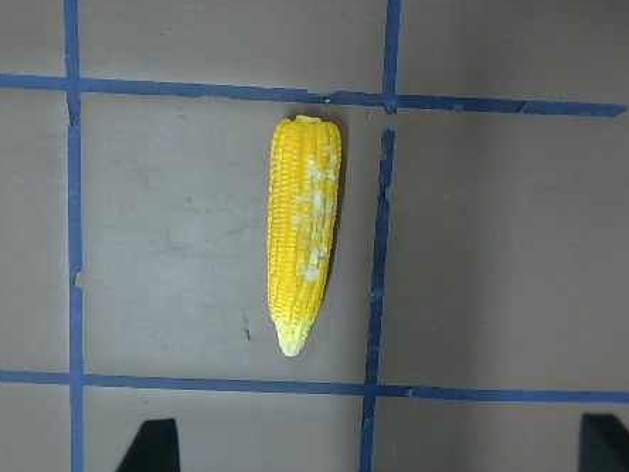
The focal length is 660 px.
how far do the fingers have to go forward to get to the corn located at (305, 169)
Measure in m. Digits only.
0.309
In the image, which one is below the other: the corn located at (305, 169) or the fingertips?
the fingertips
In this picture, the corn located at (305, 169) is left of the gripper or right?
left
